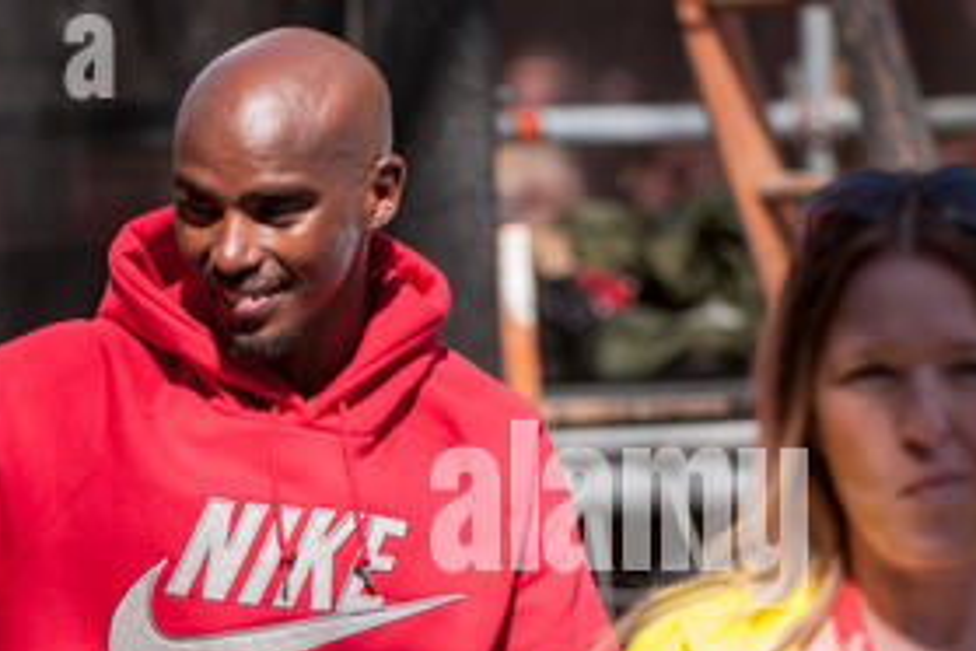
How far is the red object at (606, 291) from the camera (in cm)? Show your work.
Endpoints: (578, 287), (635, 287)
Actual size ≈ 8.8 cm
Size in pixels = 635 - 578 = 57 px
Focal length ≈ 4160 px
Distance from the camera = focal length × actual size / size in pixels = 4160 × 8.8 / 57 = 642.2 cm
